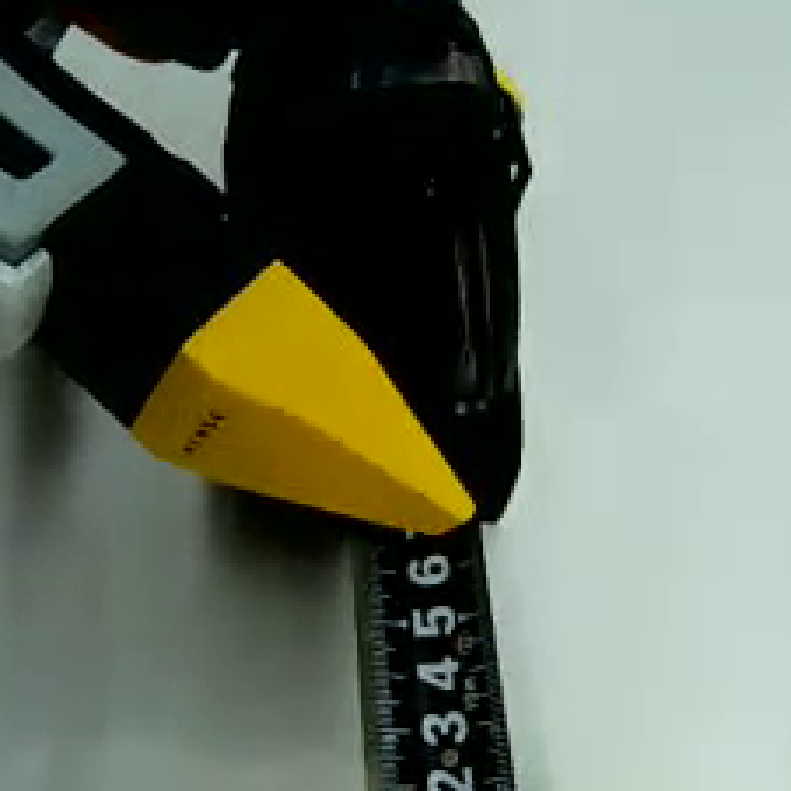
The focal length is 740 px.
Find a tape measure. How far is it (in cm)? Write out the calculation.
Position in the image: (439, 754)
Edges: (368, 730), (504, 712)
Size in the image = sqrt((504 - 368)**2 + (730 - 712)**2) = 137 px
True size ~ 2.3 cm
Depth = focal length * true size / size in the image = 740 * 2.3 / 137 = 12.4 cm
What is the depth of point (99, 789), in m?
0.134
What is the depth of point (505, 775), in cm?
11.4
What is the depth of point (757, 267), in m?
0.187
